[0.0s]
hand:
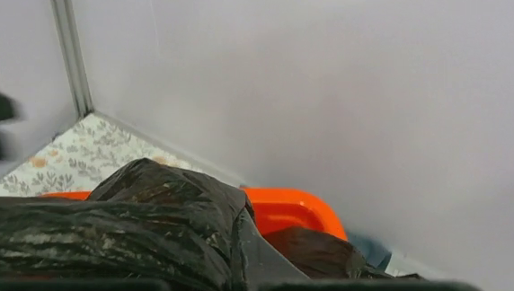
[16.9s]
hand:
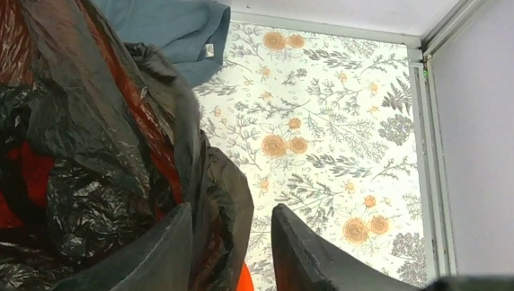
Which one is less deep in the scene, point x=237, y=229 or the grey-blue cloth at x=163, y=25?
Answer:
point x=237, y=229
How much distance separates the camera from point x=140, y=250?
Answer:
9.5 cm
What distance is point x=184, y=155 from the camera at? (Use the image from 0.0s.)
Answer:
90.2 cm
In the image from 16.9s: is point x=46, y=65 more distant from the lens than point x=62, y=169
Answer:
no
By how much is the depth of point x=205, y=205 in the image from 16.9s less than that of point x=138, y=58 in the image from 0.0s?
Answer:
62.8 cm
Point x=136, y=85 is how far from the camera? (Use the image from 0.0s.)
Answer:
85.1 cm
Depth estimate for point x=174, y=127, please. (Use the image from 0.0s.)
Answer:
87.7 cm
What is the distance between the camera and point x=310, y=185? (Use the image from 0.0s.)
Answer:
79.8 cm
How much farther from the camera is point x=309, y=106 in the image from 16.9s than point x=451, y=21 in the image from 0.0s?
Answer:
15.7 cm
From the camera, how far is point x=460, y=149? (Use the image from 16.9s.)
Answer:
67.2 cm
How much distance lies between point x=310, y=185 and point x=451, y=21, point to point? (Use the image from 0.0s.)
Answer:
39.7 cm
